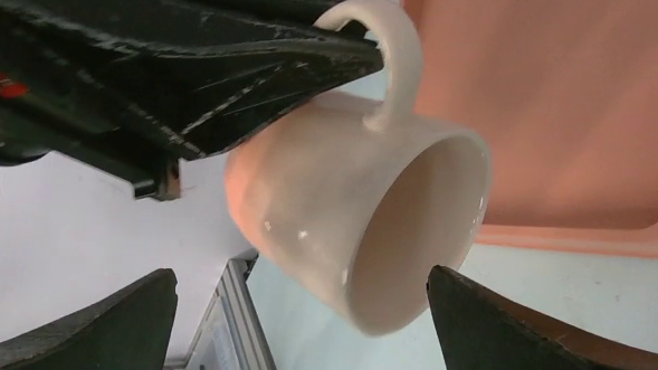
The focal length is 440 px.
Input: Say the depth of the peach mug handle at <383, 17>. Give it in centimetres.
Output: 13.3 cm
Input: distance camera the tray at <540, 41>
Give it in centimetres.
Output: 29.4 cm
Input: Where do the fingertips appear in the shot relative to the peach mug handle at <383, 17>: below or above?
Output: below
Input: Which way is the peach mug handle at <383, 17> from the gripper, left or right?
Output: right
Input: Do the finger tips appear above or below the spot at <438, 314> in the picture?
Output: above
